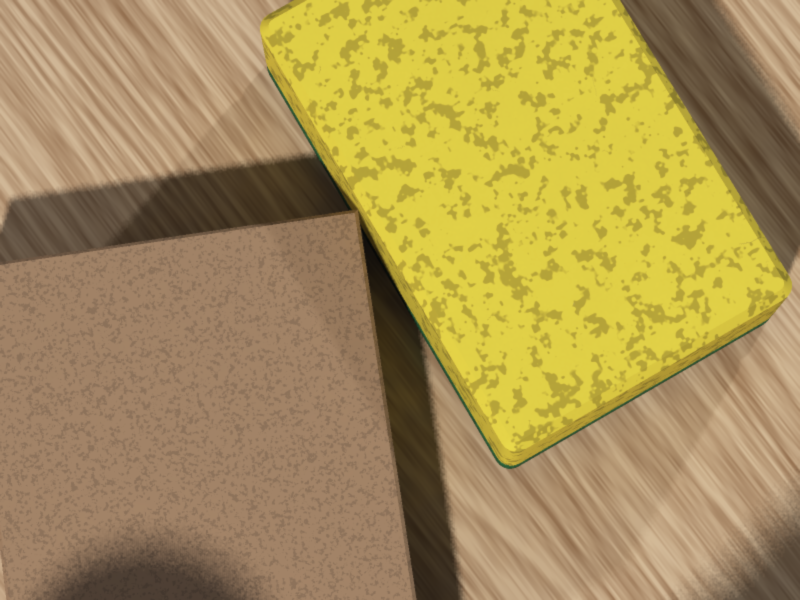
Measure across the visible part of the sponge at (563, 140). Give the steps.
Physical size ≈ 7.5 cm
Edges: (374, 252), (668, 79)
Size in pixels = √((668 − 374)² + (252 − 79)²) = 341 px
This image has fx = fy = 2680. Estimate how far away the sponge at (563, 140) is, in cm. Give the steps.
Depth = focal length × physical size / size in pixels = 2680 × 7.5 / 341 = 58.9 cm
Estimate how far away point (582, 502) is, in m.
0.605
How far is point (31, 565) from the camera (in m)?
0.578
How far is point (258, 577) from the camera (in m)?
0.577
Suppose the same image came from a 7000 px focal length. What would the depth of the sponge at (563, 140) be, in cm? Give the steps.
Depth = focal length × physical size / size in pixels = 7000 × 7.5 / 341 = 154.0 cm
